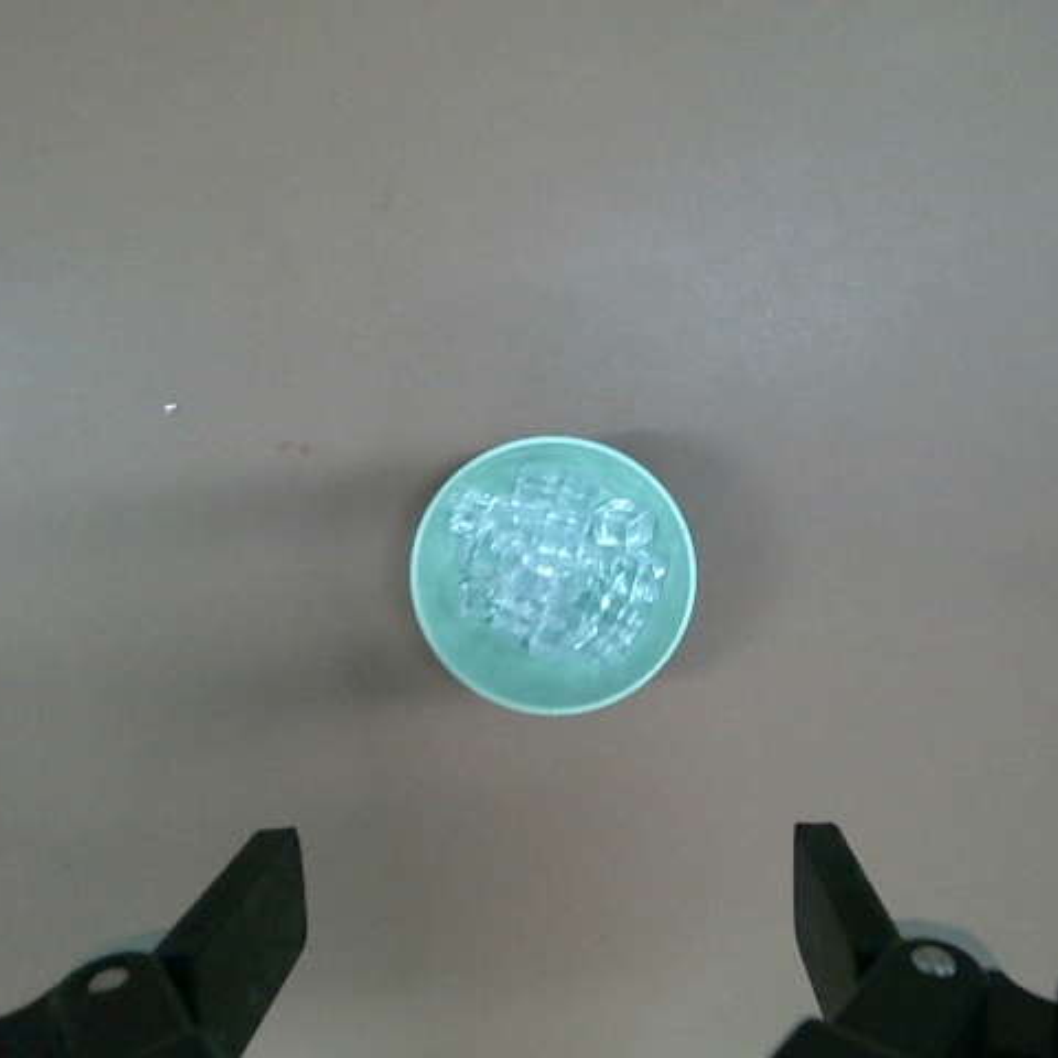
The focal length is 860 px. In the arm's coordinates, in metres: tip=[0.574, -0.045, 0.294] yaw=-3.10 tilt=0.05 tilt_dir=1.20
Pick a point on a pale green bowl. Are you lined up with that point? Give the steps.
Pale green bowl: at (483, 660)
Where the gripper would land: (588, 565)
Offset right in the image ≈ -0.053 m
Offset up in the image ≈ -0.046 m
Image right, in the arm's axes = (cos(yaw), sin(yaw)) = (cos(-3.10), sin(-3.10)) = (-0.999, -0.042)
Image up, in the arm's axes = (-sin(yaw), cos(yaw)) = (0.042, -0.999)
Move = offset right · image right + offset up · image up = -0.053 · (-0.999, -0.042) + (-0.046) · (0.042, -0.999) = (0.051, 0.048) m
Target = tip + move = (0.574, -0.045) + (0.051, 0.048) = (0.625, 0.003) m
Length of the move = √(0.051² + 0.048²) = 0.070 m
Lined up (within 0.02 m)? 0.070 ≥ 0.02, so no
